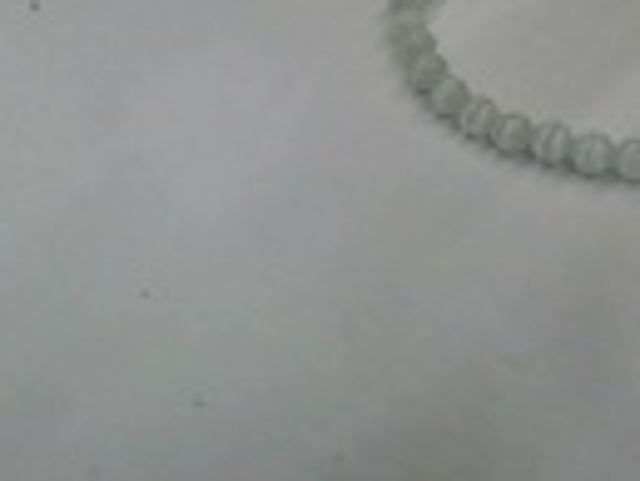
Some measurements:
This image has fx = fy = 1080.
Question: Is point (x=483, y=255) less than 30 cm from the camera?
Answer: yes

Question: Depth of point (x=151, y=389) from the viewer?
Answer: 14.5 cm

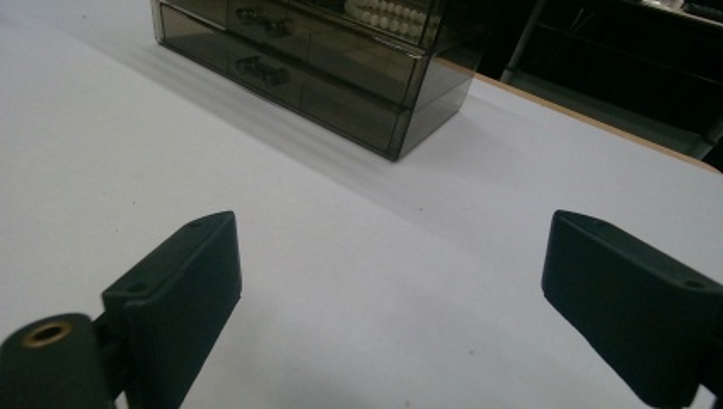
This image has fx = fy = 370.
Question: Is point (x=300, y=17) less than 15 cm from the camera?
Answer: no

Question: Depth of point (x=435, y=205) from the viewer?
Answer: 21.8 cm

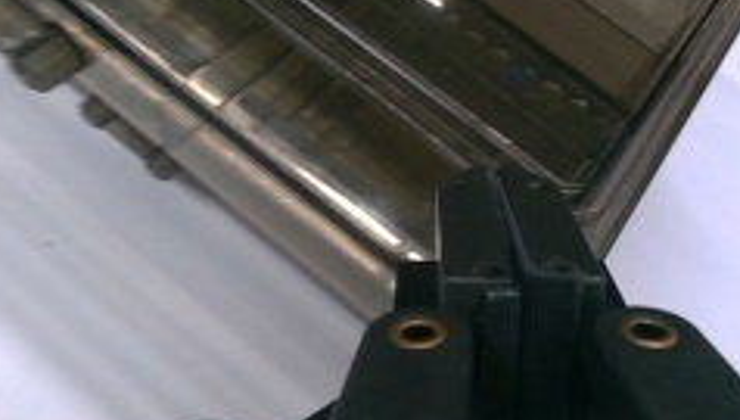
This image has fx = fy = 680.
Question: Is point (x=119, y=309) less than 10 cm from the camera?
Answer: no

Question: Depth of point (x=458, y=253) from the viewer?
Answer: 8.2 cm

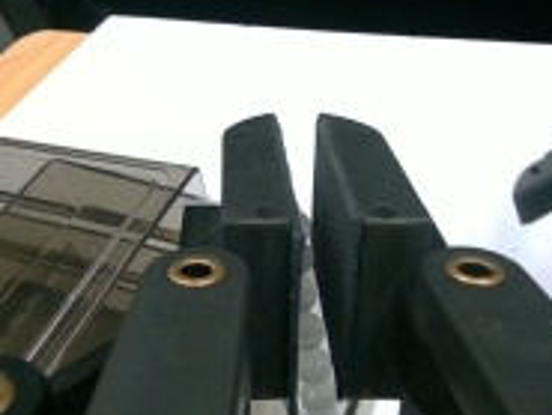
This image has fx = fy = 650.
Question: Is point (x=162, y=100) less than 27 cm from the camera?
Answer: no

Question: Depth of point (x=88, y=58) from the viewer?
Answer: 50.1 cm

